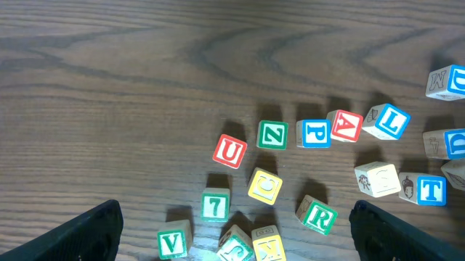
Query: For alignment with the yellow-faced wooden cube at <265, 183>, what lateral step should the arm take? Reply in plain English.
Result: Something like 3.4 centimeters to the right.
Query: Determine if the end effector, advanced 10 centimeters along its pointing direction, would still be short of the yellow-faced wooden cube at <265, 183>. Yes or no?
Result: Yes
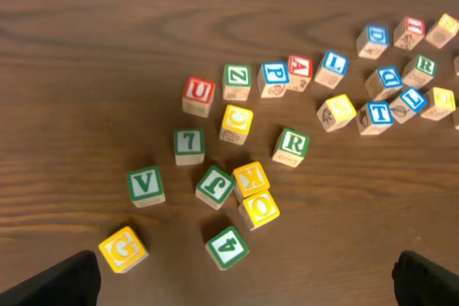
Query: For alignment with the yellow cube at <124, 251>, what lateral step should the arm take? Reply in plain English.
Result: Something like 10.5 centimeters to the left.
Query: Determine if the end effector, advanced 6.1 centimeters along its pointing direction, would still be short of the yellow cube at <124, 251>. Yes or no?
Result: Yes
